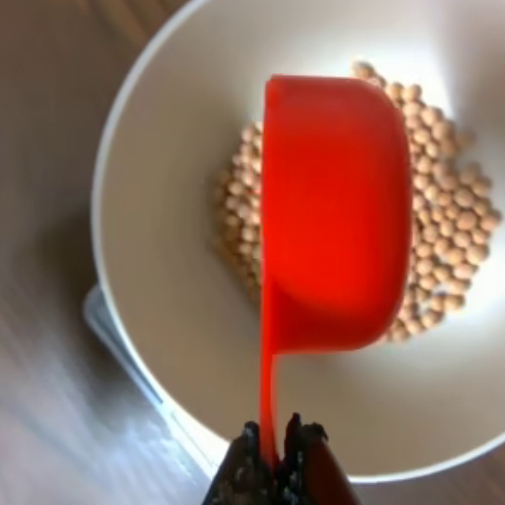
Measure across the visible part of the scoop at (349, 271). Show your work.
Real size ≈ 2.5 cm
Edge pixels: (262, 271), (406, 271)
Apparent size = 406 - 262 = 144 px
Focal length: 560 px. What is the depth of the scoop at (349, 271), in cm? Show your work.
Depth = focal length * real size / apparent size = 560 * 2.5 / 144 = 9.7 cm
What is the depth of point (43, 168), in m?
0.321
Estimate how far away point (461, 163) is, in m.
0.217
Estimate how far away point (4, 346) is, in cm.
34.1
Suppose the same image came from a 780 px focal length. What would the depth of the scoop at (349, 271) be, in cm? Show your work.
Depth = focal length * real size / apparent size = 780 * 2.5 / 144 = 13.5 cm
